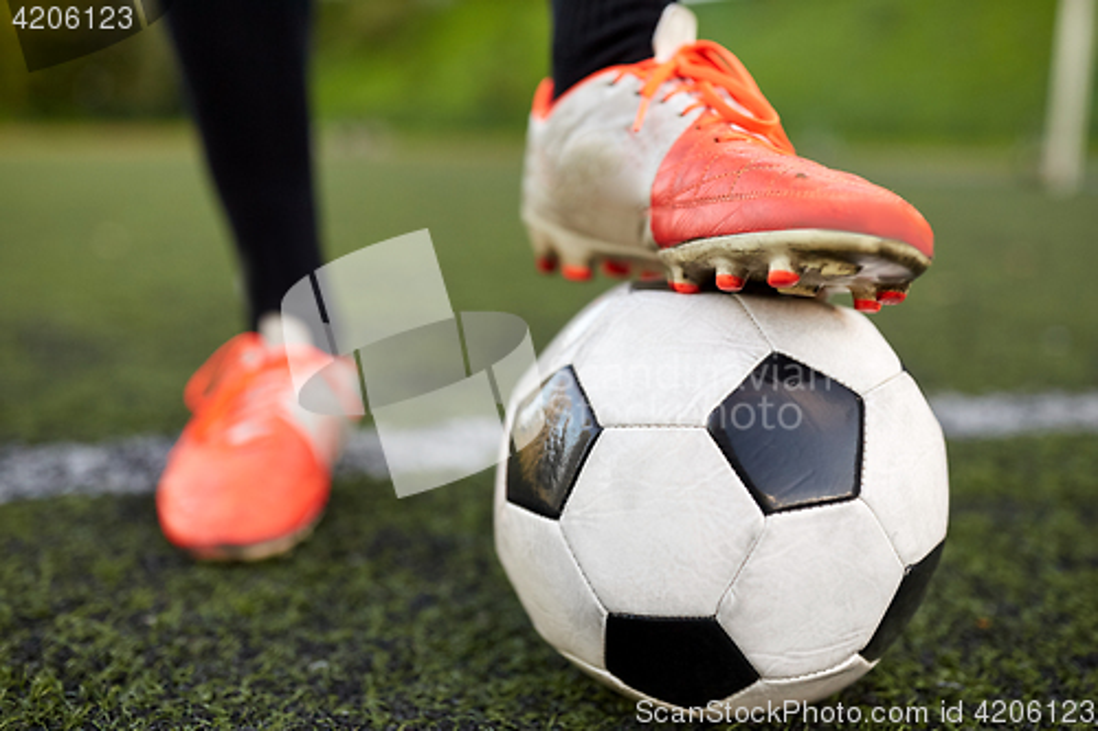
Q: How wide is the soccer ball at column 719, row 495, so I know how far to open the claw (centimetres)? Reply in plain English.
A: The width of the soccer ball at column 719, row 495 is 21.4 cm.
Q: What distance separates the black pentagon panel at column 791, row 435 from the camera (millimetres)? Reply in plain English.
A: Measured from the camera, the black pentagon panel at column 791, row 435 is 545 mm away.
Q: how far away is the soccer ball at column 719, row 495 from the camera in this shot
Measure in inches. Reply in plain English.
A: Along the camera's viewing axis, the soccer ball at column 719, row 495 is 21.1 in out.
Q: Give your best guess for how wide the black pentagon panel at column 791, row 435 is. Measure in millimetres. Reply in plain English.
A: To grasp the black pentagon panel at column 791, row 435, the gripper must open about 74 mm.
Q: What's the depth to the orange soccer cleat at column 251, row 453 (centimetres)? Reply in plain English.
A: The orange soccer cleat at column 251, row 453 lies at roughly 76.8 cm from the camera.
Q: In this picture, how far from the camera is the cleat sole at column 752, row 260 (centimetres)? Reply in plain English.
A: The estimated depth of the cleat sole at column 752, row 260 from the camera is 54.6 cm.
